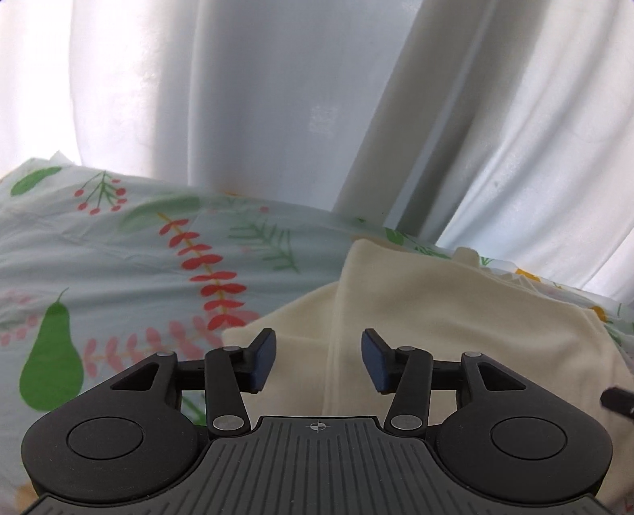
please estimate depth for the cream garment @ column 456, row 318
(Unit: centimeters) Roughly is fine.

About 22 cm from the camera.

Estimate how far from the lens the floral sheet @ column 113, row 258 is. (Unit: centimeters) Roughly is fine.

21 cm from the camera.

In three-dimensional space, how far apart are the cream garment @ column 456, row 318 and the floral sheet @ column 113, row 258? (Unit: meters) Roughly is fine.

Just about 0.28 m.

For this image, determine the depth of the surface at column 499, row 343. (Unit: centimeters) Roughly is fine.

It's about 20 cm away.

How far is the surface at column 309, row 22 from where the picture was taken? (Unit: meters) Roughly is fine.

It's roughly 0.21 m from the lens.

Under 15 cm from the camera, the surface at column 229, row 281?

no

